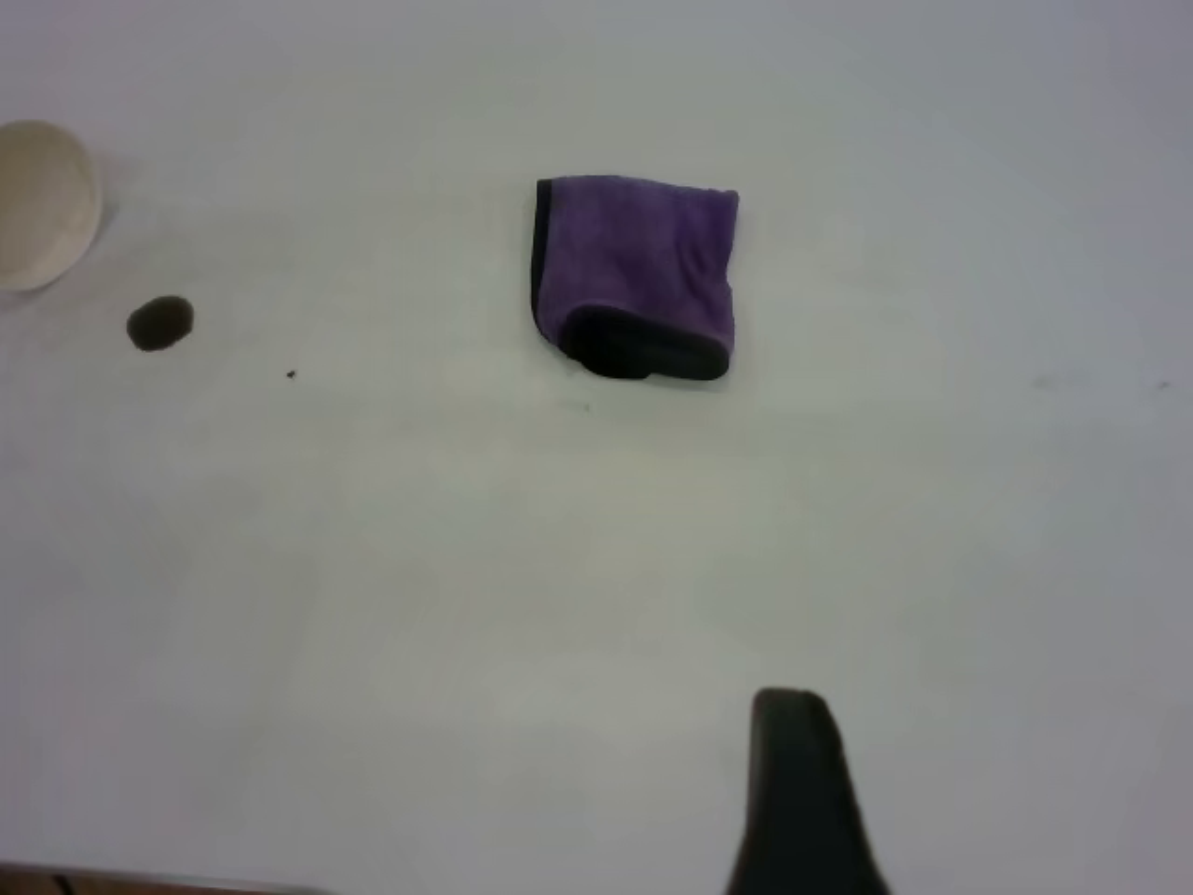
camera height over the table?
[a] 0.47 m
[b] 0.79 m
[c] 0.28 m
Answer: [a] 0.47 m
